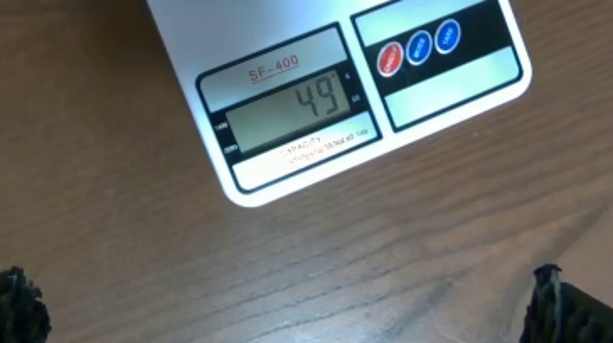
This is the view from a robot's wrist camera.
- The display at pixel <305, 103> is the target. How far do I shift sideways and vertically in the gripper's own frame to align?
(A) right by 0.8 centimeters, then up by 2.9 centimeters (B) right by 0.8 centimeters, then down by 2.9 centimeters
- (B)
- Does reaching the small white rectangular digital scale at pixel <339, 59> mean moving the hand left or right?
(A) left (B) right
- (B)
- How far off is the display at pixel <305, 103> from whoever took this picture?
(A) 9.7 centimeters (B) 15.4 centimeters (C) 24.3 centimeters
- (C)
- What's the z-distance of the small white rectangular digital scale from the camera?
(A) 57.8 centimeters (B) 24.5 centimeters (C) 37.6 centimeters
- (B)
